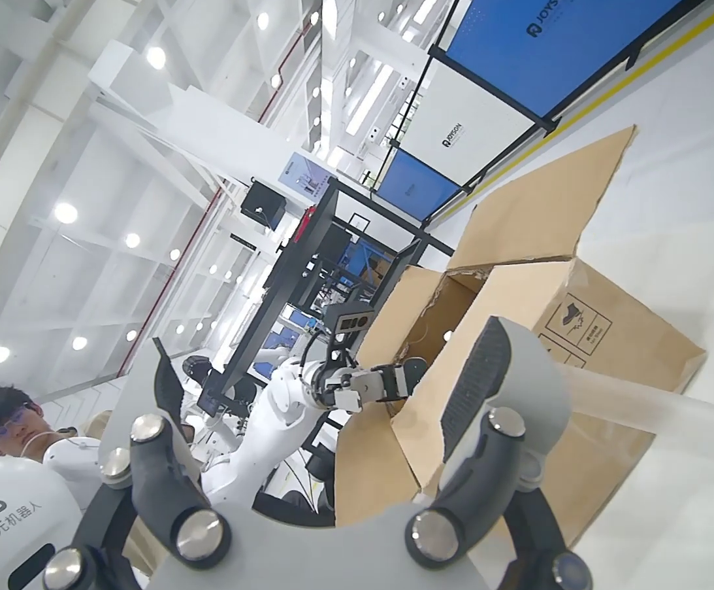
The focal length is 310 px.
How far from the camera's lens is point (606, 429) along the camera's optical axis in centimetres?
26.6

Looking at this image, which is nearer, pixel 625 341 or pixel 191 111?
pixel 625 341

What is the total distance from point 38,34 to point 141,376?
15.152 ft

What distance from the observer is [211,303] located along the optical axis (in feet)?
21.504

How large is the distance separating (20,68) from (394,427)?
461.9cm

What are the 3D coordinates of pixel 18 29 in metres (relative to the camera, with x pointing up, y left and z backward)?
(2.592, 3.252, -2.470)

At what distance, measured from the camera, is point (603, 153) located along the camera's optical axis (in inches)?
10.43

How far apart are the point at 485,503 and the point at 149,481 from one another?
0.071 m

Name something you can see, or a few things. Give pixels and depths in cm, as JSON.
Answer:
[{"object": "box", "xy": [576, 328], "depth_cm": 25.6}]

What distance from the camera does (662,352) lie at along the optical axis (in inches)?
10.36

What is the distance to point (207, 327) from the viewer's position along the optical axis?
6621mm

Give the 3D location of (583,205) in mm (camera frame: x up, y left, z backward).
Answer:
(71, -183, -261)

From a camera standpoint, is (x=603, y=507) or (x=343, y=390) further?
(x=343, y=390)

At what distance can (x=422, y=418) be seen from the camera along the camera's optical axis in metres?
0.328

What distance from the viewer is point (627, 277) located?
385 millimetres

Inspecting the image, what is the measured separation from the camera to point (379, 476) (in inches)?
13.24

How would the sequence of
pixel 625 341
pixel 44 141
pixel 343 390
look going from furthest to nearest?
pixel 44 141, pixel 343 390, pixel 625 341

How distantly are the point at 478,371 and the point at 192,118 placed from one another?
15.234ft
